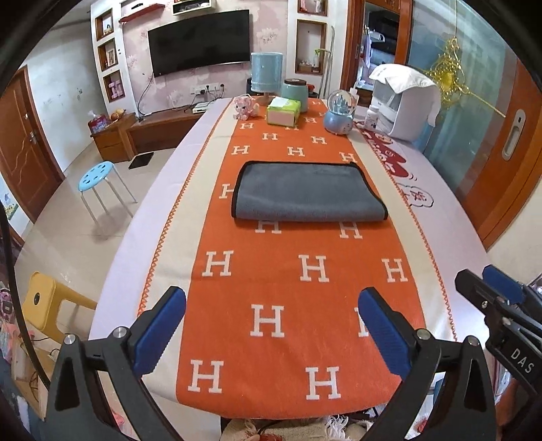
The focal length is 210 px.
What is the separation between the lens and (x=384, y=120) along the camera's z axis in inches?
25.67

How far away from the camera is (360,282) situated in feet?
0.982

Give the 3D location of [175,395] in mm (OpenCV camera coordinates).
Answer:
(-123, 216, 188)

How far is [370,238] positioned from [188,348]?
349mm

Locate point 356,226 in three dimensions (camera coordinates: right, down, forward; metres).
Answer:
(0.164, -0.007, 0.372)

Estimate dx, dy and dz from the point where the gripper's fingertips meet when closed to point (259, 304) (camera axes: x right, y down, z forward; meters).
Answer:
(-0.014, 0.070, 0.149)

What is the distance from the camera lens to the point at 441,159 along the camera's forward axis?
0.626 meters

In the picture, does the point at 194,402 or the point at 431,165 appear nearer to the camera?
the point at 194,402

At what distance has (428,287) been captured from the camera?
28.5 centimetres

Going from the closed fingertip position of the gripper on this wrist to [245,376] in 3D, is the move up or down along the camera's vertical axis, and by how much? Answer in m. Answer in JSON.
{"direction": "down", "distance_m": 0.148}

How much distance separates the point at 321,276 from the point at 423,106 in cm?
74.1

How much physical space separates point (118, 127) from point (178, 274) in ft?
7.640

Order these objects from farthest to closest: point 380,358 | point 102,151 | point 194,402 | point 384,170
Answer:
point 102,151
point 384,170
point 380,358
point 194,402

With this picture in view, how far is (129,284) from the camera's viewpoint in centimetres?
28.8

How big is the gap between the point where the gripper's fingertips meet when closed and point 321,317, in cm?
17.7

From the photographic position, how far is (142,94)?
175.3 cm

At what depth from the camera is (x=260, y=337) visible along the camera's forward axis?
25.0cm

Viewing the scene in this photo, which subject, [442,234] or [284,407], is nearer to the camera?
[284,407]

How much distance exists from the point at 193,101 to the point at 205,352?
2477mm

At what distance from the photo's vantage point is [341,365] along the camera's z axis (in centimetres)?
22.1

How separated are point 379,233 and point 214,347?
342 mm

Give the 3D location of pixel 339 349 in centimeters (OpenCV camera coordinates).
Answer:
(9.4, 16.0, 23.5)

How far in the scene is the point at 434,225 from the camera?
38.1cm

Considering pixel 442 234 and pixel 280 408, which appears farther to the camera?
pixel 442 234

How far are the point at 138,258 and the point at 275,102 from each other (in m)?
0.639

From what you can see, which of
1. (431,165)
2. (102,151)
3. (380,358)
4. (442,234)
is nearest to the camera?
(380,358)

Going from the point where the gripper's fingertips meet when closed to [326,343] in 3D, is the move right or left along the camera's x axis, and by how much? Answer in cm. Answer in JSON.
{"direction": "right", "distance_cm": 7.6}
